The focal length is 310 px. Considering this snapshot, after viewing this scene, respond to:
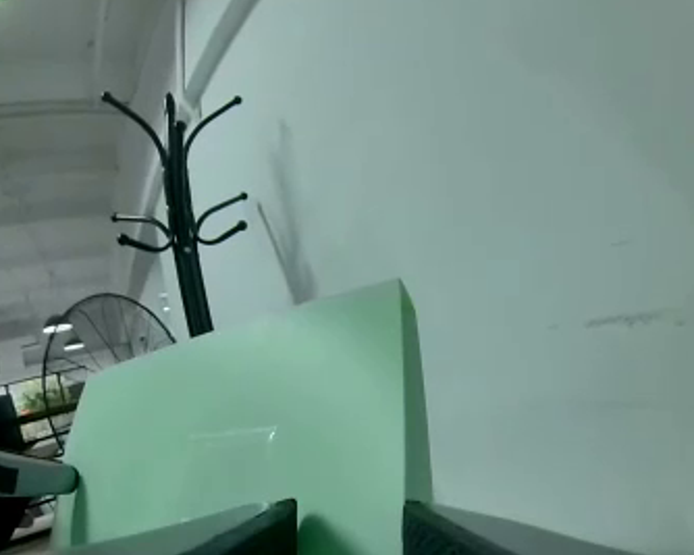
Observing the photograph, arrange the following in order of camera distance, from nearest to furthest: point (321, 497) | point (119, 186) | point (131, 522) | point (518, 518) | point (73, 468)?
point (321, 497)
point (131, 522)
point (73, 468)
point (518, 518)
point (119, 186)

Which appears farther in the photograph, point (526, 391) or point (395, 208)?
point (395, 208)

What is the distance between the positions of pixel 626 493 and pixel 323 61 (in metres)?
0.89

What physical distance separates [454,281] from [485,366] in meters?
0.13

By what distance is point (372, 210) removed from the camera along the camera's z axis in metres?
0.55

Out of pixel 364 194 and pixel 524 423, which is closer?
pixel 524 423

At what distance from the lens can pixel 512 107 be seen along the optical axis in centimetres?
36.6

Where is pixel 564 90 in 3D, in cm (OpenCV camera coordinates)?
(24.9, -23.3, 31.6)

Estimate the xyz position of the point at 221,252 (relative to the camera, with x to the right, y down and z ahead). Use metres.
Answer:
(-0.429, -0.095, 1.059)

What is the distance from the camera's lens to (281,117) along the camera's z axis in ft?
2.46

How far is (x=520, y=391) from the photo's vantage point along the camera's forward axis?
35.5 cm

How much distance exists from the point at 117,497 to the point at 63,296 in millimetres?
5722

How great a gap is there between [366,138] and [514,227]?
0.31 meters

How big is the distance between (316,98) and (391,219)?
0.34 metres

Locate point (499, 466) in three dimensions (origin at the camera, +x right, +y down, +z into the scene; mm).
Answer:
(220, 260, 363)

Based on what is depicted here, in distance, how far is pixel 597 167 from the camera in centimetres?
29.6

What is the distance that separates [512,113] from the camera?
367 mm

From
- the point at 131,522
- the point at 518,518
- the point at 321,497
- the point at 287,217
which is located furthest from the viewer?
the point at 287,217

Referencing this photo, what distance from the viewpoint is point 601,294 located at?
0.960 ft

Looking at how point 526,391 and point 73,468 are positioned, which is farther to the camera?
point 526,391

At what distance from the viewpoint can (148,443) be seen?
14.6 cm

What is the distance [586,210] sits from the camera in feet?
1.01

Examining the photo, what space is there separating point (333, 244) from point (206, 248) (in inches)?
29.02
